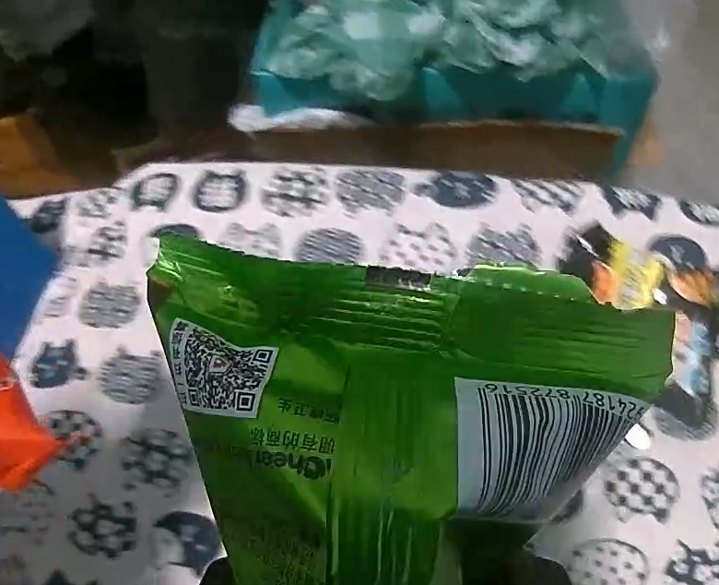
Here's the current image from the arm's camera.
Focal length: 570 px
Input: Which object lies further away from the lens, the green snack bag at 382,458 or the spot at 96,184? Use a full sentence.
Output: Ranking the green snack bag at 382,458 and the spot at 96,184 by depth, the farther comes out as the spot at 96,184.
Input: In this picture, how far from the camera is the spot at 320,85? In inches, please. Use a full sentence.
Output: In camera coordinates, the spot at 320,85 has a depth of 17.3in.
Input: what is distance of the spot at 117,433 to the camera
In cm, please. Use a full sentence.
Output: In this image, the depth of the spot at 117,433 is roughly 28.4cm.
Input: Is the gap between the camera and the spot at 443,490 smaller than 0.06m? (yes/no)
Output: No
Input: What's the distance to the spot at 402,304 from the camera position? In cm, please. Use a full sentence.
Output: The camera sees the spot at 402,304 at a depth of 7.9cm.
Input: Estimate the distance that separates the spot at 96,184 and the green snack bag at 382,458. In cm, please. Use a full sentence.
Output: Between the spot at 96,184 and the green snack bag at 382,458, the distance is 99.0cm.
